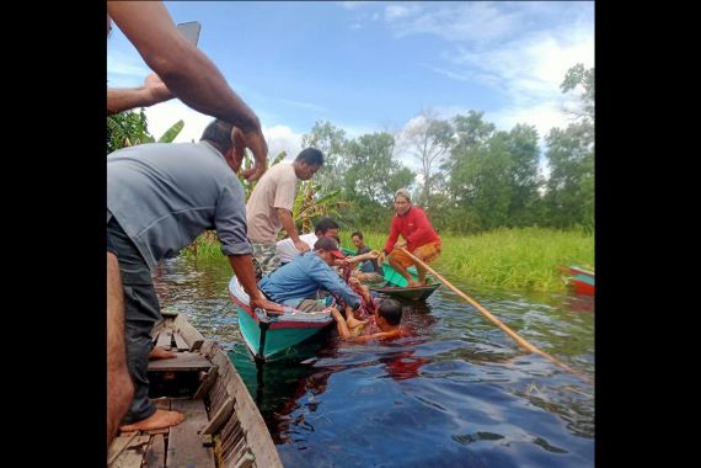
Q1. What's the depth of the dark trousers at pixel (x=134, y=315) in this frame? (Unit: m) Number only.
A1. 2.51

